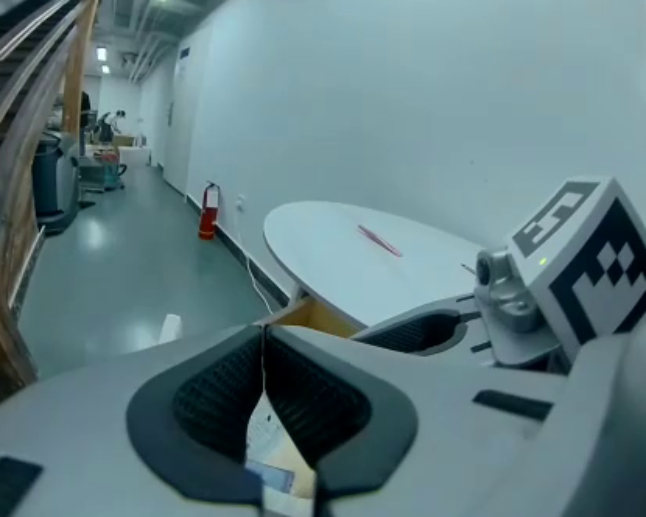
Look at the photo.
Query: Tell me which of the point at [106, 78] and the point at [366, 44] sits nearer to the lens.
Result: point at [366, 44]
Query: How far off is the point at [143, 45] from the point at [106, 78]? I need it in mm. Leave out the unit.
Result: 1038
Query: For the point at [368, 139] and the point at [327, 362], whose distance to the camera is larger?
Result: point at [368, 139]
Query: Is the point at [358, 114] in excess of 370 mm from the lens? Answer yes or no.
Result: yes
Query: Okay, the point at [143, 45] versus the point at [218, 231]: which one's closer to the camera?
Result: point at [218, 231]
Query: Quick check: how far is the point at [327, 362] from the point at [366, 44]? I need it in mm. Leave out the unit.
Result: 1151
Query: Taking depth into account, what's the distance between the point at [358, 114] and the point at [218, 231]? I need it in mm. Leave out the unit.
Result: 1473
